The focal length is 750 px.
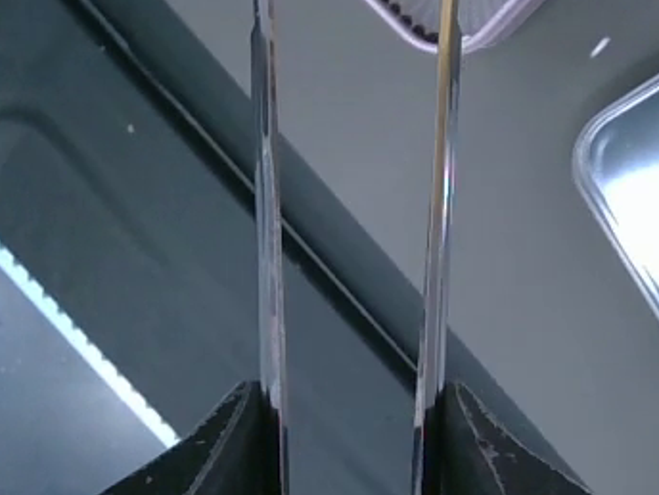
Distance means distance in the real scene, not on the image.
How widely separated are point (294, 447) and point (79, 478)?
0.137 metres

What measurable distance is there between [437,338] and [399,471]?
0.242ft

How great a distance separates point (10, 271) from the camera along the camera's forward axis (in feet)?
1.285

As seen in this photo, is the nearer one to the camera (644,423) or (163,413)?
(644,423)

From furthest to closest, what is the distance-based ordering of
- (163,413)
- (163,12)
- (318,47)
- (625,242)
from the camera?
(163,413), (163,12), (318,47), (625,242)

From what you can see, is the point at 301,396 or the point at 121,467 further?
the point at 121,467

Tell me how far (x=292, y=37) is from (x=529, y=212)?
12.0cm

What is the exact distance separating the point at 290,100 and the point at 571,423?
0.602 feet

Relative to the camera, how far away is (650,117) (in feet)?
0.894

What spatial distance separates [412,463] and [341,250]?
0.106m

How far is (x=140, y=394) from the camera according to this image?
0.388m

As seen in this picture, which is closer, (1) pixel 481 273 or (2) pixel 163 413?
(1) pixel 481 273

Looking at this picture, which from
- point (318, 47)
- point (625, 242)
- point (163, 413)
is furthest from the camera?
point (163, 413)

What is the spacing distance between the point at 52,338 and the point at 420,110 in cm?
22.7

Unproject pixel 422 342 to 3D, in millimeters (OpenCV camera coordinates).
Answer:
(41, 42, 325)

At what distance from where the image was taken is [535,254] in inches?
11.88

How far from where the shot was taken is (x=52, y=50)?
0.350m

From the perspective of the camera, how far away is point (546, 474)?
9.4 centimetres

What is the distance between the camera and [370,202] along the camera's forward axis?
32.2 cm

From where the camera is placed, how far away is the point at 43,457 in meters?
0.424

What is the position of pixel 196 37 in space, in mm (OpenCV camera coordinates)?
(-57, -90, 332)

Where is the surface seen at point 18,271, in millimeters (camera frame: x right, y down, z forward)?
(-158, 13, 390)

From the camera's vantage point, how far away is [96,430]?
1.329 ft
